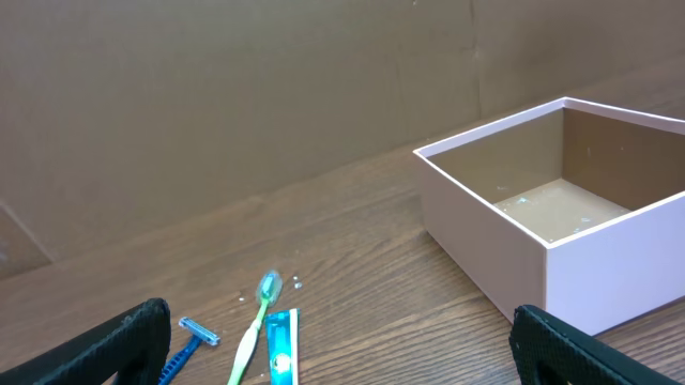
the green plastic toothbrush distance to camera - 37.6 centimetres.
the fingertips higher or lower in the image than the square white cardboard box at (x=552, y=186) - Lower.
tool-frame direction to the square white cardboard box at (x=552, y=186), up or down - Down.
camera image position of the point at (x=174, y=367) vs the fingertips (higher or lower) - Lower.
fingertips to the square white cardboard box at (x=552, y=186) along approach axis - 30.1 centimetres.
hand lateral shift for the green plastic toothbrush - Left: 8.0 centimetres.
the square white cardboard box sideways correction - Right: 24.7 centimetres.
